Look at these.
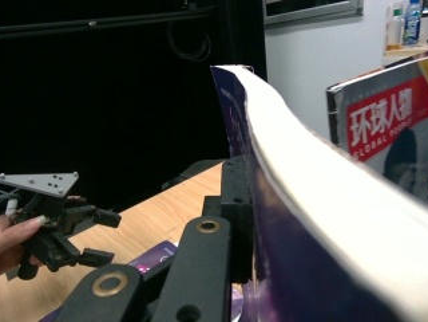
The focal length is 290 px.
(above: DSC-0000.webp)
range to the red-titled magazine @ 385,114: 0.24 m.
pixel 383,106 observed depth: 0.24 m.
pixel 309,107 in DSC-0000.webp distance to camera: 1.73 m.
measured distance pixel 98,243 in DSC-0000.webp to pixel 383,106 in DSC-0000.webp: 0.52 m.
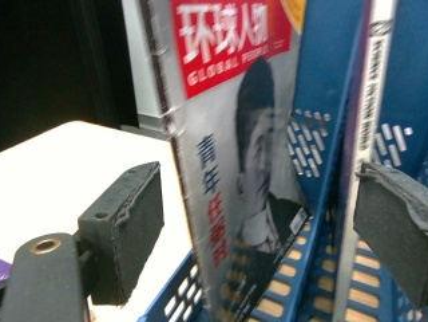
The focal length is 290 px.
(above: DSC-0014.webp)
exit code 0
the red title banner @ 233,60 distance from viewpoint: 0.19 m.
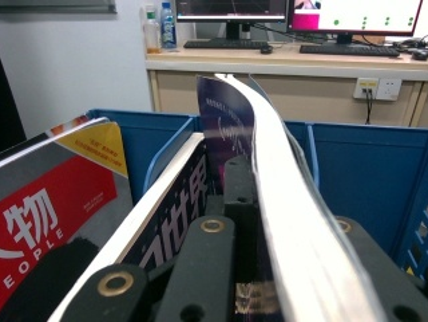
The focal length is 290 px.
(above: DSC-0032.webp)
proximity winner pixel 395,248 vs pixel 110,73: Pixel 395,248.
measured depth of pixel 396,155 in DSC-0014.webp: 0.30 m.
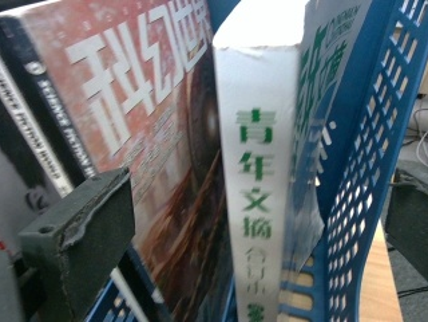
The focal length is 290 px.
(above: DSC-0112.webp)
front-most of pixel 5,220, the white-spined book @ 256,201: The white-spined book @ 256,201.
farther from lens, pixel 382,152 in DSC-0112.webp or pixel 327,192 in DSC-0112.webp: Pixel 327,192 in DSC-0112.webp.
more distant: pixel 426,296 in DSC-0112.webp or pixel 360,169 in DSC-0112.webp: Pixel 426,296 in DSC-0112.webp.
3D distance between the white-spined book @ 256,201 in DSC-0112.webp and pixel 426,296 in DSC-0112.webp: 1.24 m.
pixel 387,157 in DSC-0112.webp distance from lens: 0.17 m.
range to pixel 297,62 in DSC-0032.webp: 1.20 m.
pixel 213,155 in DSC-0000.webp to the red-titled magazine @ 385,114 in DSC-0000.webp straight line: 1.75 m.
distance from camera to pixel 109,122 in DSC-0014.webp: 1.70 m.
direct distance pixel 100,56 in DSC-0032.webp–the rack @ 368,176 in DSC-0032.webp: 1.43 m.
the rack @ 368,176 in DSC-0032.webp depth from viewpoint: 0.20 m.
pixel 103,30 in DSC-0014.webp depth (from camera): 1.47 m.
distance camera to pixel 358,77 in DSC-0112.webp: 0.24 m.
